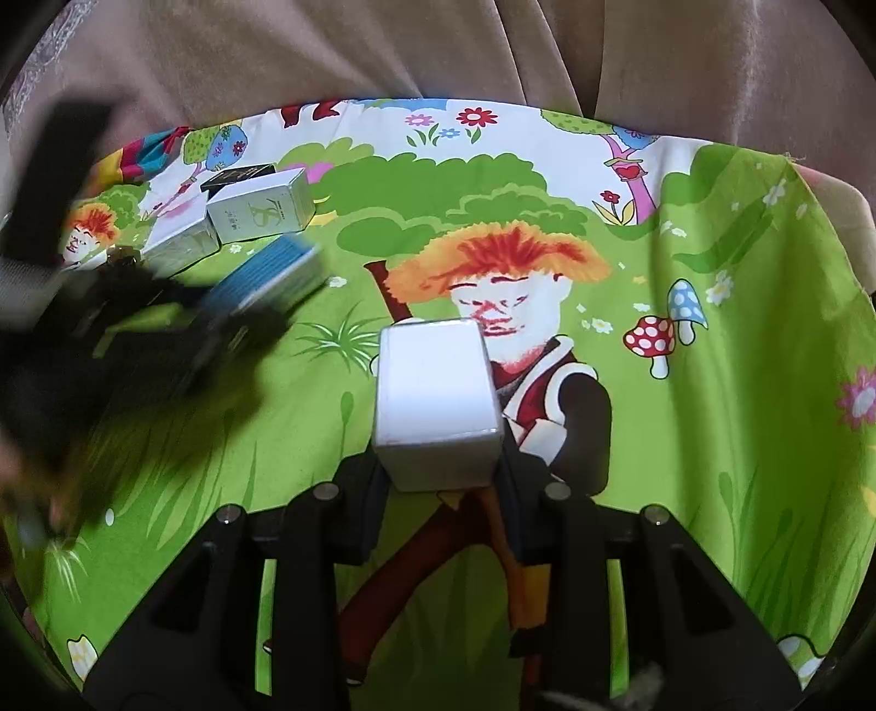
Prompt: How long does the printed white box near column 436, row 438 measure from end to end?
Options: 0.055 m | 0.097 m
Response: 0.055 m

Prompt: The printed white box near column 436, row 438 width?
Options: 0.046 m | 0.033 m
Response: 0.033 m

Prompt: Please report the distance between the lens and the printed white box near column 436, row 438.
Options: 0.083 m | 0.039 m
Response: 0.083 m

